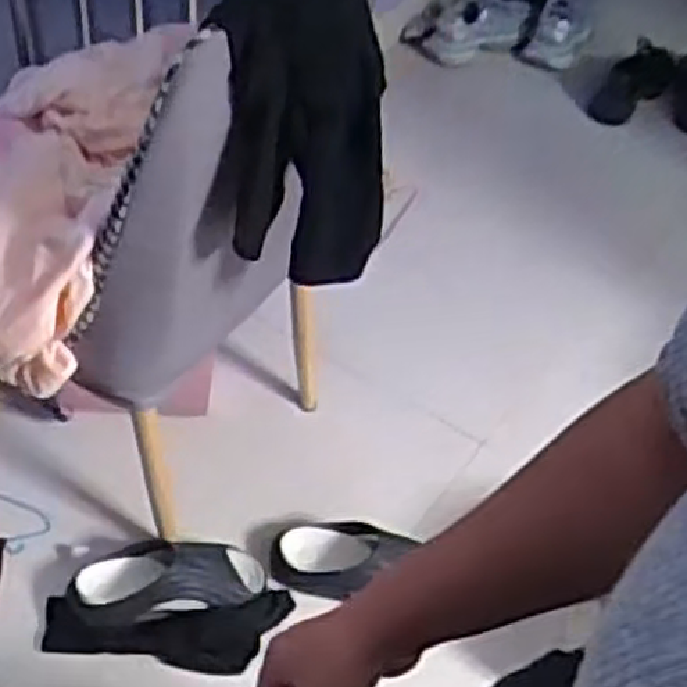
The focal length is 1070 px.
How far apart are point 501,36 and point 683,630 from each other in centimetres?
251.9

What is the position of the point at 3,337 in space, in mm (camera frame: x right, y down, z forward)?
(-385, -7, 1174)

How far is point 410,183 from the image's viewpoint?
2.18m

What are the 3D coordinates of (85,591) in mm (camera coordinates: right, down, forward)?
(-370, 357, 1482)

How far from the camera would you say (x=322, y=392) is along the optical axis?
1868 millimetres

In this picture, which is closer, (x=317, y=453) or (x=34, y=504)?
(x=34, y=504)

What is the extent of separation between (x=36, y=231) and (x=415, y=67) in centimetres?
158.9

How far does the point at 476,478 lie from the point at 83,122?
834 millimetres

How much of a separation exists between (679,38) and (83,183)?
5.834 feet

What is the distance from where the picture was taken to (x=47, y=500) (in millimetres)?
1662

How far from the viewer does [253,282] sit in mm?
1326

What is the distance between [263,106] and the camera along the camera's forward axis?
1044 millimetres

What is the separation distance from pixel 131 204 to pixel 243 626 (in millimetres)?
706

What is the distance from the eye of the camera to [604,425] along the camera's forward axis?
20.43 inches

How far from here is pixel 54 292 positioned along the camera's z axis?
115.5 cm

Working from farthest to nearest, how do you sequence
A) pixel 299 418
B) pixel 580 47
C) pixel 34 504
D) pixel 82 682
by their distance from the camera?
pixel 580 47, pixel 299 418, pixel 34 504, pixel 82 682

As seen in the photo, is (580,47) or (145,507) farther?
(580,47)

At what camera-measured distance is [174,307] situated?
125.0 centimetres

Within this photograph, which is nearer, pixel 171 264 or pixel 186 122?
pixel 186 122

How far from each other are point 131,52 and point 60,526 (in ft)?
2.36

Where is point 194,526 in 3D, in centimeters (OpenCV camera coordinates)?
(-27.1, 33.3, 190.6)

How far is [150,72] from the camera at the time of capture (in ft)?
4.41

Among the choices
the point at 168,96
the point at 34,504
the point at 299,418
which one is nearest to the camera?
the point at 168,96
